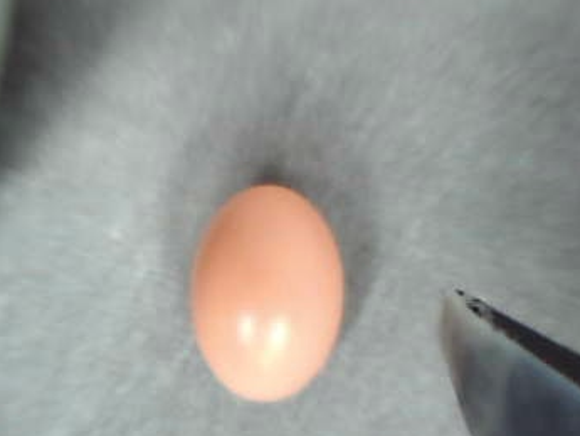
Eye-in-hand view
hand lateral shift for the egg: 2 cm right
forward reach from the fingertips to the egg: 6 cm
